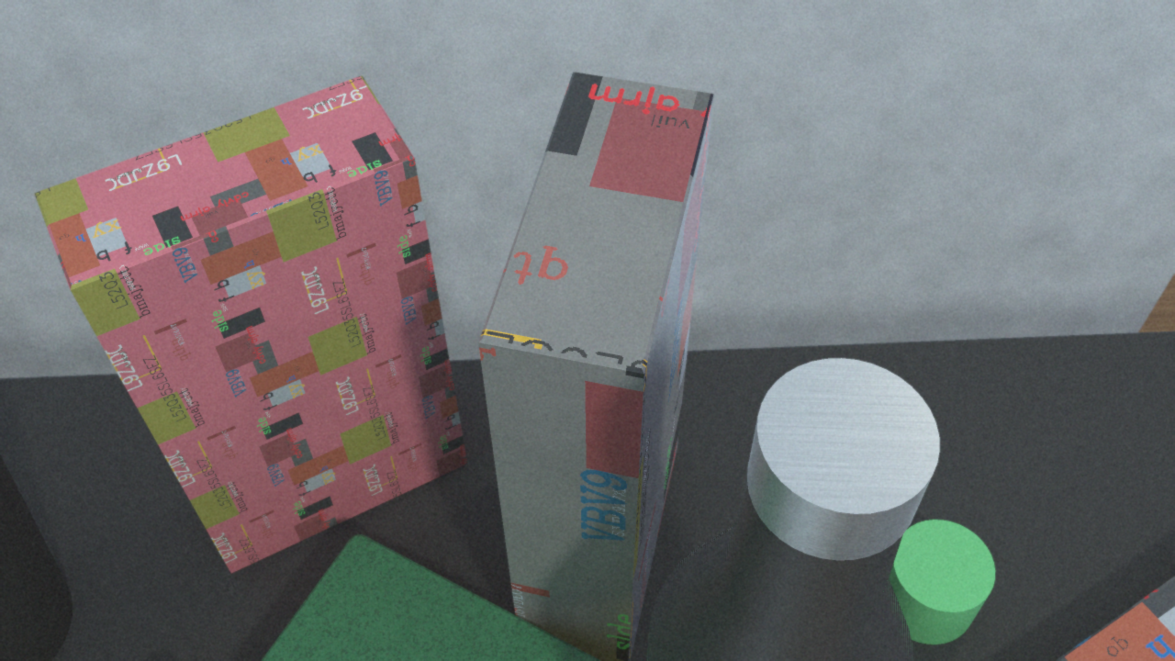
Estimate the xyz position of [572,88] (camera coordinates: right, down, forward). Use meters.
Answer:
(-0.004, -0.063, 0.321)

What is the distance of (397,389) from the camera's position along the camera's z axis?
1.332ft

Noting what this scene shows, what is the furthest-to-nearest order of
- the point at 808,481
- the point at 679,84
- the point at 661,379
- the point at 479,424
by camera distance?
the point at 679,84
the point at 479,424
the point at 661,379
the point at 808,481

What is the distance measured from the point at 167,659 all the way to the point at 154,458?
0.082 m

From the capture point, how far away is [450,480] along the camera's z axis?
461 mm

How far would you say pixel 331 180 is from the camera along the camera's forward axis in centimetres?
32.5

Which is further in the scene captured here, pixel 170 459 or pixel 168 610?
pixel 168 610

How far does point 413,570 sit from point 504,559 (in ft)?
0.163

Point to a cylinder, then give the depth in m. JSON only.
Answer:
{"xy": [941, 579], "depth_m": 0.406}

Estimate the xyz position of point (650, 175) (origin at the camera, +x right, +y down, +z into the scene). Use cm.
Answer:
(1.5, -3.8, 30.3)

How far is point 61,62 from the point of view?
0.769 m

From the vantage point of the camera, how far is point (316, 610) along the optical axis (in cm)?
39.2

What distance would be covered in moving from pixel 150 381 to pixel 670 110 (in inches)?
6.40

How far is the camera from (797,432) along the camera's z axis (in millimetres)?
204

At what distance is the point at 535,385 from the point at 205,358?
11.6 cm

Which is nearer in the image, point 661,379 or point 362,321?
point 661,379

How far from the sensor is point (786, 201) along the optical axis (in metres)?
0.905

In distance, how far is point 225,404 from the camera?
367 mm
